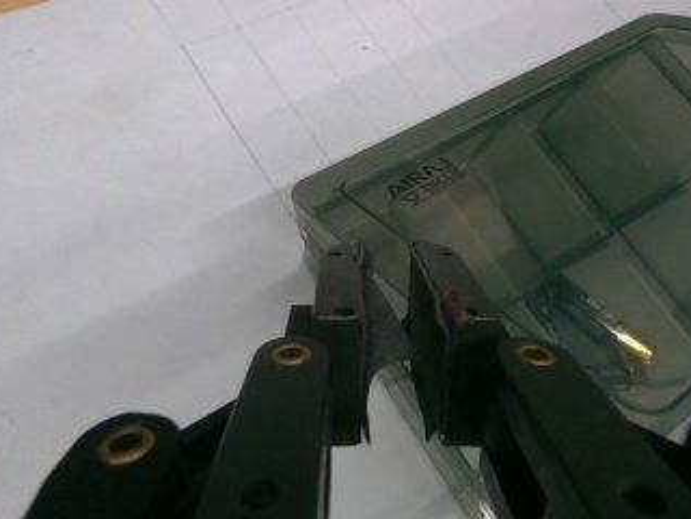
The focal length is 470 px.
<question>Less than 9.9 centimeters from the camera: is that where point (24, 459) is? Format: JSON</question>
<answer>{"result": false}</answer>
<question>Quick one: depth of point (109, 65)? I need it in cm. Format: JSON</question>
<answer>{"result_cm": 21.7}</answer>
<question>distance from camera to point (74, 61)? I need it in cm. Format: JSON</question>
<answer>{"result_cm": 21.5}</answer>
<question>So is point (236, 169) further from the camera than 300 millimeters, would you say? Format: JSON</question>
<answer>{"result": false}</answer>
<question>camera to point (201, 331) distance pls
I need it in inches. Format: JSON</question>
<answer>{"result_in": 7.3}</answer>
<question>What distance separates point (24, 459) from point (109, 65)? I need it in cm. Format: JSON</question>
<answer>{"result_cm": 17.0}</answer>
